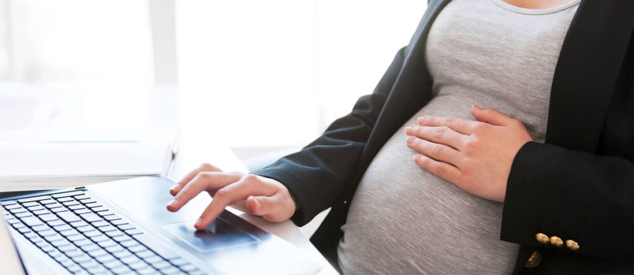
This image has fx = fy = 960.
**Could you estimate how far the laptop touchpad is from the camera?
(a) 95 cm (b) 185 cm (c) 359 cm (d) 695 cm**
(a) 95 cm

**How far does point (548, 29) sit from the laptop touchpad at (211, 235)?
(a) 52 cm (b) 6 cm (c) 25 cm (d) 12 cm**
(a) 52 cm

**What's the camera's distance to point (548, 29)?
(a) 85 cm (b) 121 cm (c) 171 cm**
(b) 121 cm

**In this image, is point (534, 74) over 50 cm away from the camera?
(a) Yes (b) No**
(a) Yes

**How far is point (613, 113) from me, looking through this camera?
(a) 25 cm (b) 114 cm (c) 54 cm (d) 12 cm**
(b) 114 cm

